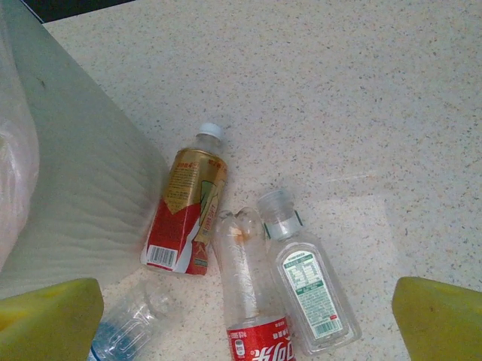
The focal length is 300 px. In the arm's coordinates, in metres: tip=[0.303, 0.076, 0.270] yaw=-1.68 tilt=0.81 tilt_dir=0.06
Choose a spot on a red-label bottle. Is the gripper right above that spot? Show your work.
Red-label bottle: at (239, 259)
Where the gripper would land: (284, 288)
Offset right in the image: about -0.044 m
Offset up in the image: about 0.028 m
Image right, in the arm's axes = (cos(yaw), sin(yaw)) = (cos(-1.68), sin(-1.68)) = (-0.109, -0.994)
Image up, in the arm's axes = (-sin(yaw), cos(yaw)) = (0.994, -0.109)
Move = offset right * image right + offset up * image up = -0.044 * (-0.109, -0.994) + 0.028 * (0.994, -0.109) = (0.033, 0.041) m
Target = tip + move = (0.303, 0.076) + (0.033, 0.041) = (0.336, 0.117) m
Length of the move = sqrt(0.033^2 + 0.041^2) = 0.053 m
Lined up (within 0.02 m)? 0.053 >= 0.02, so no
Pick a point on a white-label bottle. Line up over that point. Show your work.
White-label bottle: at (305, 282)
Where the gripper would land: (284, 288)
Offset right in the image: about 0.021 m
Offset up in the image: about 0.005 m
Image right, in the arm's axes = (cos(yaw), sin(yaw)) = (cos(-1.68), sin(-1.68)) = (-0.109, -0.994)
Image up, in the arm's axes = (-sin(yaw), cos(yaw)) = (0.994, -0.109)
Move = offset right * image right + offset up * image up = 0.021 * (-0.109, -0.994) + 0.005 * (0.994, -0.109) = (0.003, -0.021) m
Target = tip + move = (0.303, 0.076) + (0.003, -0.021) = (0.306, 0.055) m
Length of the move = sqrt(0.003^2 + (-0.021)^2) = 0.021 m
Lined up before moving (within 0.02 m)? 0.021 >= 0.02, so no
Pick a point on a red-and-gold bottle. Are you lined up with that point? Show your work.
Red-and-gold bottle: at (184, 218)
Where the gripper would land: (284, 288)
Offset right in the image: about -0.097 m
Offset up in the image: about 0.070 m
Image right, in the arm's axes = (cos(yaw), sin(yaw)) = (cos(-1.68), sin(-1.68)) = (-0.109, -0.994)
Image up, in the arm's axes = (-sin(yaw), cos(yaw)) = (0.994, -0.109)
Move = offset right * image right + offset up * image up = -0.097 * (-0.109, -0.994) + 0.070 * (0.994, -0.109) = (0.080, 0.089) m
Target = tip + move = (0.303, 0.076) + (0.080, 0.089) = (0.383, 0.165) m
Length of the move = sqrt(0.080^2 + 0.089^2) = 0.120 m
Lined up (within 0.02 m)? 0.120 >= 0.02, so no
